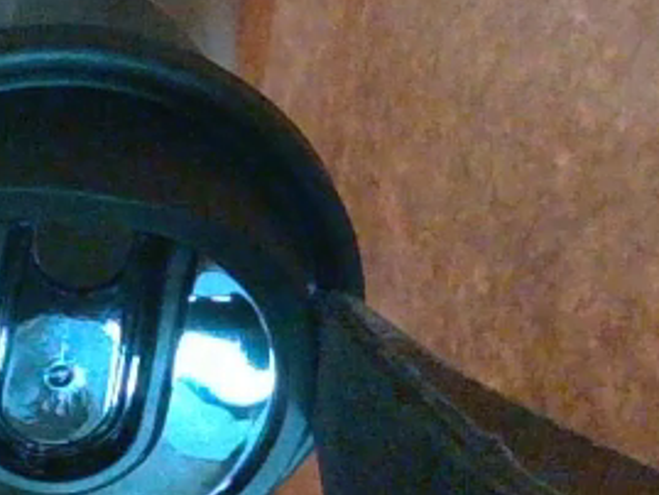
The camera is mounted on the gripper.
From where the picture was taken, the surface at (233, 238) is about 12.9 centimeters away.
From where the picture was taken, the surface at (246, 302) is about 13.9 centimeters away.
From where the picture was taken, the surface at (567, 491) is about 8.6 centimeters away.
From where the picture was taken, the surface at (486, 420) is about 10.2 centimeters away.
